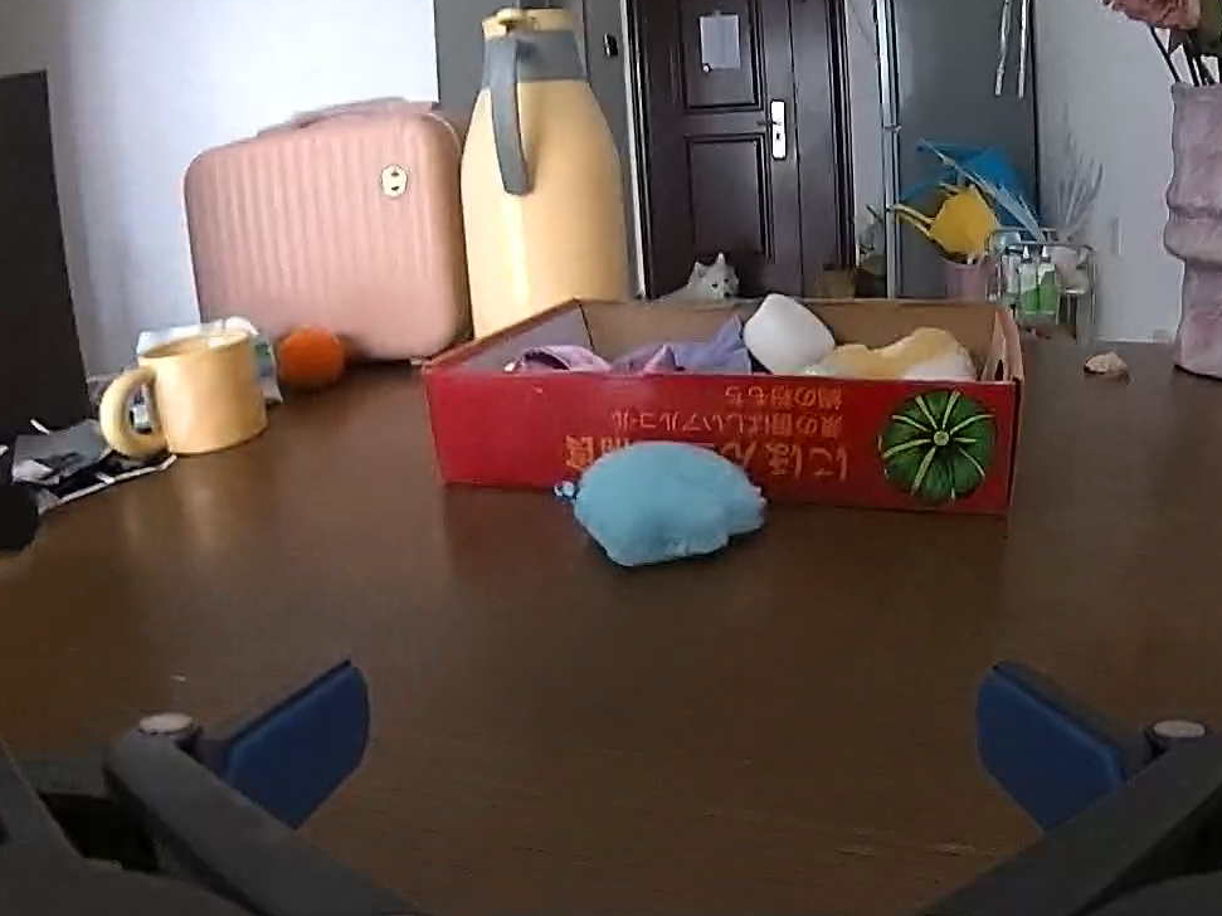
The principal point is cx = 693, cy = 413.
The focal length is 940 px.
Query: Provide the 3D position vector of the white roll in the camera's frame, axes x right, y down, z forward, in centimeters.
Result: 7.5, -7.7, 61.8
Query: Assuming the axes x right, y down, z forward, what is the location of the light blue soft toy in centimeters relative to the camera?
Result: -0.4, 2.4, 41.6
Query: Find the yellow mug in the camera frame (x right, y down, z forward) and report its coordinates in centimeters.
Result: -35.3, -4.2, 62.3
